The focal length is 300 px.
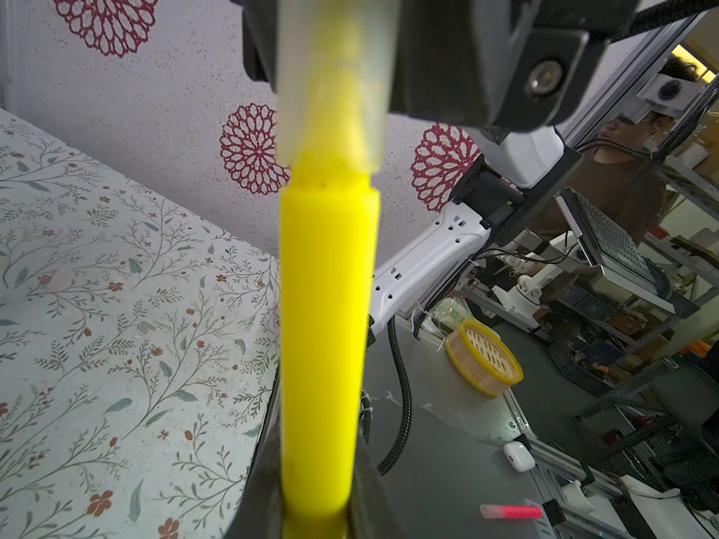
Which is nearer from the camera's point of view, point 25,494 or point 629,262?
point 25,494

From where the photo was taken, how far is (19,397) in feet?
0.81

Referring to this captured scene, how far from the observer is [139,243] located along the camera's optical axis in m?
0.46

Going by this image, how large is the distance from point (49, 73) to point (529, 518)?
3.781 ft

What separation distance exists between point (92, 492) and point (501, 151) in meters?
0.48

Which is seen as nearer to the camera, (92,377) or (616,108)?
(92,377)

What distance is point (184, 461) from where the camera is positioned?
0.30 metres

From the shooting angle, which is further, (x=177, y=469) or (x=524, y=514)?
(x=524, y=514)

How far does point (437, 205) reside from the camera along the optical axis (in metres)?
0.66

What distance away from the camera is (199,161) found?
0.61 m

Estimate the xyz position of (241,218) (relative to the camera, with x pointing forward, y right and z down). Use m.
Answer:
(0.665, -0.277, -0.110)

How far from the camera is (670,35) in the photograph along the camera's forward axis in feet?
1.58

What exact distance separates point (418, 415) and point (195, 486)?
0.37 meters

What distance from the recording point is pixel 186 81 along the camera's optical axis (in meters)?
0.54

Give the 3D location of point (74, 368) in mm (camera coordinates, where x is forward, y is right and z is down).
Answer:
(289, -310, 102)

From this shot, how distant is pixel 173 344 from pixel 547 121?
43.7cm

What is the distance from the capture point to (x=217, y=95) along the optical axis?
55.6 cm

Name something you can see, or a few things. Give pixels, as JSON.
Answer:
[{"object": "pen cap", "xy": [334, 84]}]
